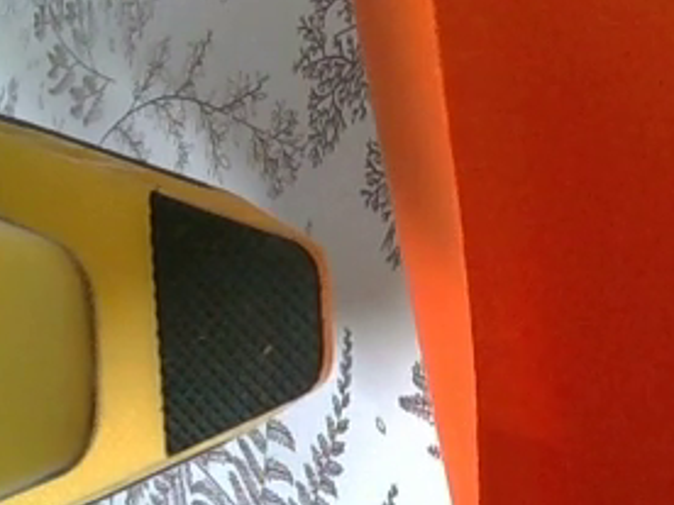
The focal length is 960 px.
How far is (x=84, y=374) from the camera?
0.067 meters

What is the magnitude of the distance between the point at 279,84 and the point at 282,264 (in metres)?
0.093

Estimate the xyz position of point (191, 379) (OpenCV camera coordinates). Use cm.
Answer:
(-1.5, 1.4, 10.6)

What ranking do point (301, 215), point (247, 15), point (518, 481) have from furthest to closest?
point (247, 15) → point (301, 215) → point (518, 481)

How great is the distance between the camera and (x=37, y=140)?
0.120 meters

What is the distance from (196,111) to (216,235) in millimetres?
125

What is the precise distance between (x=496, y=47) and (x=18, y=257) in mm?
63

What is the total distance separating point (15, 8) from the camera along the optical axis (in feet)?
1.273

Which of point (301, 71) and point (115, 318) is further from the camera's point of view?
point (301, 71)

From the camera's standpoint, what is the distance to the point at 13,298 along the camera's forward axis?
6.5cm

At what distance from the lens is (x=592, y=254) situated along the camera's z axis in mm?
100

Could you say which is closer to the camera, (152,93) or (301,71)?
(301,71)

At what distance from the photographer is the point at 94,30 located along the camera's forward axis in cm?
29.8

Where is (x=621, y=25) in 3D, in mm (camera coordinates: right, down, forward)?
(30, -24, 100)

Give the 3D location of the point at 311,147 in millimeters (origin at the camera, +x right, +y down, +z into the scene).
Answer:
(-4, -19, 176)

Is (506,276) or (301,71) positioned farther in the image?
(301,71)

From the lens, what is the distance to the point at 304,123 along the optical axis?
0.588 feet

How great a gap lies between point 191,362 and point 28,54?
291 millimetres

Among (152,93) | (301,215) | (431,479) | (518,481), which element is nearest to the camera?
(518,481)

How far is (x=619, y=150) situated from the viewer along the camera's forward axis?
0.099m

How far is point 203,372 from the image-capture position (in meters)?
0.105

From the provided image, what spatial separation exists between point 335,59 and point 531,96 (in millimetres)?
70

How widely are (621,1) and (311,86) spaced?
0.278 feet
